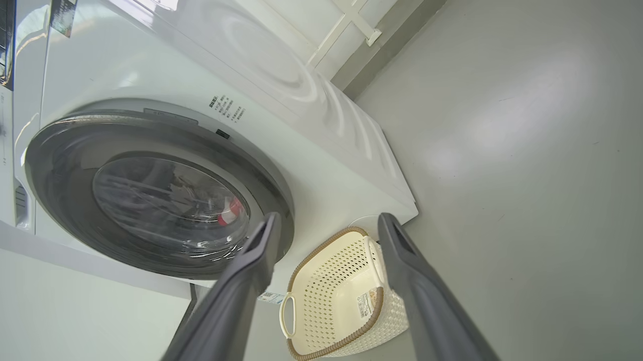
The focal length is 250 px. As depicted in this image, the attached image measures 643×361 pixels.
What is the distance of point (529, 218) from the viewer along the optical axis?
40.6 cm

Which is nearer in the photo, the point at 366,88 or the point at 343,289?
the point at 343,289

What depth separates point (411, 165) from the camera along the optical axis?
0.689 metres

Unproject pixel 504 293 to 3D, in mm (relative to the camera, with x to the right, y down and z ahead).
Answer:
(293, 183, 385)

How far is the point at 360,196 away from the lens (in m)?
0.510

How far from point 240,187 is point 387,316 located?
0.329 metres

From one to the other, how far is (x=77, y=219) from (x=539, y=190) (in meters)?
0.857

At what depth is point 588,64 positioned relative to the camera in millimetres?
435

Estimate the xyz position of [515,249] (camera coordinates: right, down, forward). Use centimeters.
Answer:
(32.3, 11.7, 40.2)

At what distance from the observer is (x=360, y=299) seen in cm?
59.8

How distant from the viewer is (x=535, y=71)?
0.519 metres

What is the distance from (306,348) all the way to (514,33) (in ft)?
3.002

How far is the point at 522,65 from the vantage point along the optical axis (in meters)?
0.552

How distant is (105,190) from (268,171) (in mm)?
343

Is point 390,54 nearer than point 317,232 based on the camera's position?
No

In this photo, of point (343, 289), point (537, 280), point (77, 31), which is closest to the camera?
point (77, 31)

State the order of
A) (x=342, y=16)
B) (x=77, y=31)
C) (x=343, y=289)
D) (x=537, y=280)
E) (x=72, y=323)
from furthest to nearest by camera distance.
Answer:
1. (x=72, y=323)
2. (x=342, y=16)
3. (x=343, y=289)
4. (x=537, y=280)
5. (x=77, y=31)

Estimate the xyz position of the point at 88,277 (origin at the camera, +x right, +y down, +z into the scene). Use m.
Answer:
(-1.459, 0.617, 1.490)

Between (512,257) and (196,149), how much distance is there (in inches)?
20.85

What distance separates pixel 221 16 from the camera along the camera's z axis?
473 mm

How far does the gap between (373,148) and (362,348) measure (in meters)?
0.433

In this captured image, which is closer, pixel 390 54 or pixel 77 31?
pixel 77 31

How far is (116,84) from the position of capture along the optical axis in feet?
1.095
